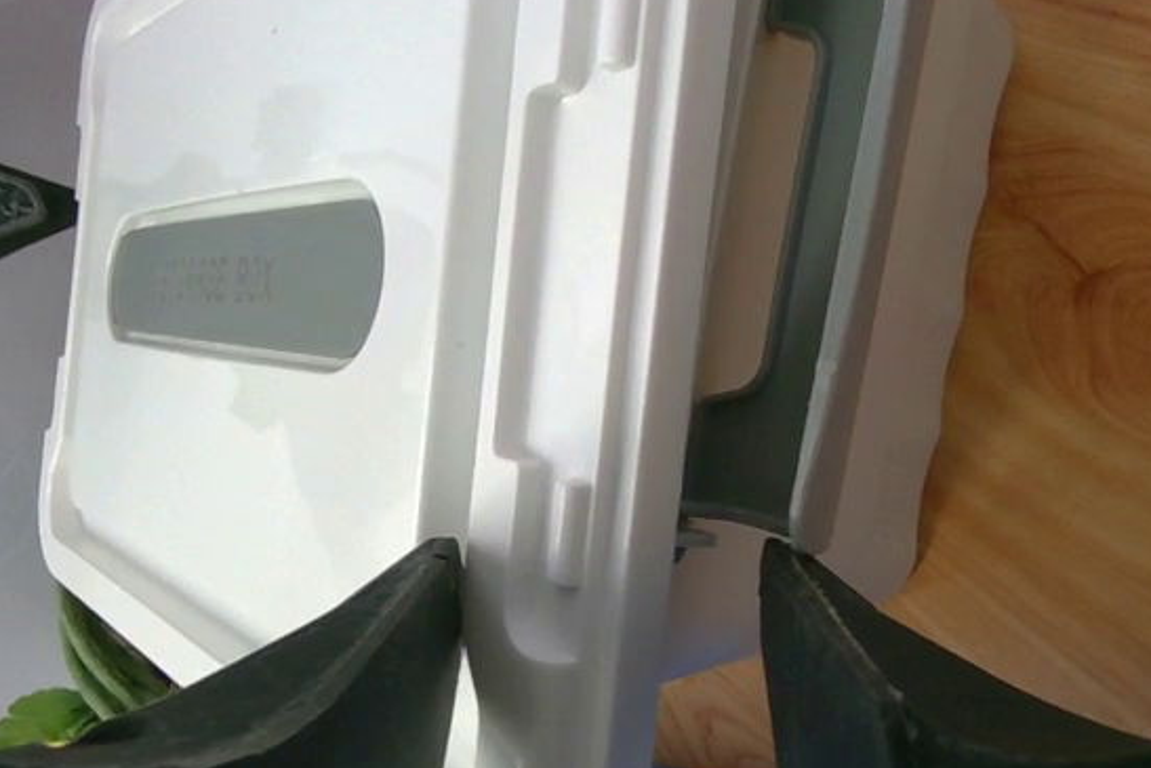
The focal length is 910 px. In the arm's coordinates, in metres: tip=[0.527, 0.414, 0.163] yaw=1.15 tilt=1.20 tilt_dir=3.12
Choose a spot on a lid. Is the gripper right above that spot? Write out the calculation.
Lid: pixel (400, 133)
Spot straight below the gripper: (575, 562)
Offset right in the image ≈ -0.028 m
Offset up in the image ≈ 0.080 m
Image right, in the arm's axes = (cos(yaw), sin(yaw)) = (cos(1.15), sin(1.15)) = (0.408, 0.913)
Image up, in the arm's axes = (-sin(yaw), cos(yaw)) = (-0.913, 0.408)
Move = offset right × image right + offset up × image up = -0.028 × (0.408, 0.913) + 0.080 × (-0.913, 0.408) = (-0.084, 0.007) m
Goal = tip + move = (0.527, 0.414) + (-0.084, 0.007) = (0.443, 0.421) m
Distance to move = √((-0.084)² + 0.007²) = 0.084 m
Lined up (within 0.02 m)? 0.084 ≥ 0.02, so no
